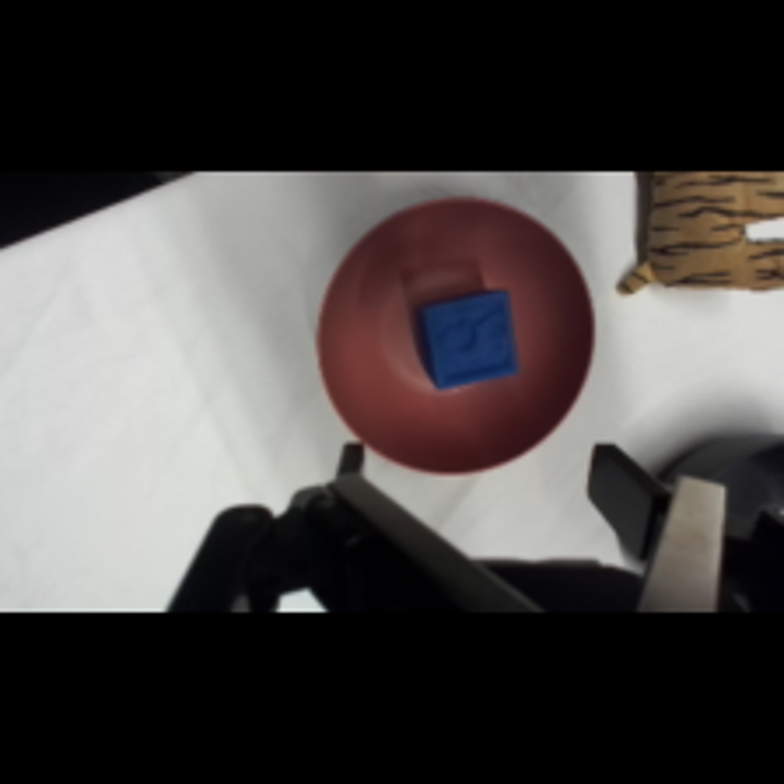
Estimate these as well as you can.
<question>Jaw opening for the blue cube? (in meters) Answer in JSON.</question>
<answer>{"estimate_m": 0.059}</answer>
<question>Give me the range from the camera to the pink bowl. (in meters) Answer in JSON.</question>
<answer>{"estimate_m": 0.305}</answer>
